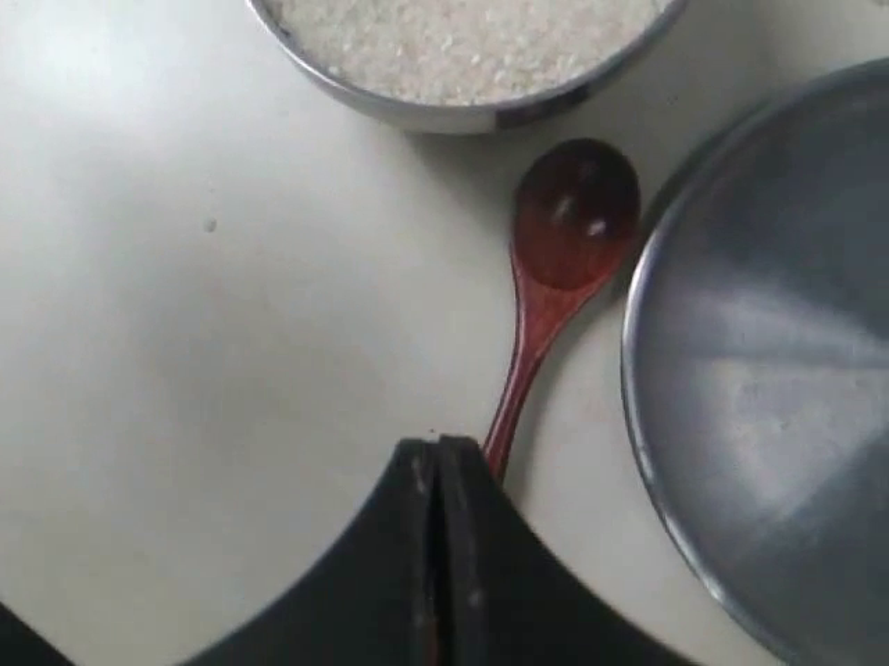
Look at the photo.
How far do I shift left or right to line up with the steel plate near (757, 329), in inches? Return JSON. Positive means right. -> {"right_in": 4.1}
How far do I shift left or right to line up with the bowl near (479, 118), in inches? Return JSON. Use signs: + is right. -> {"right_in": 0.4}
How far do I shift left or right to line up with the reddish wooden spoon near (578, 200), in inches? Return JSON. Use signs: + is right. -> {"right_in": 1.8}
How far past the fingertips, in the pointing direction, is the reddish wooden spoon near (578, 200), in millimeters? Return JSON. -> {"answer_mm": 120}
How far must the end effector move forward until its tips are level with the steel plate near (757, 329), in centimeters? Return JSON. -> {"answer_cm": 10.3}
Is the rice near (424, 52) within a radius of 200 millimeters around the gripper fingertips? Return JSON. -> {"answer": true}
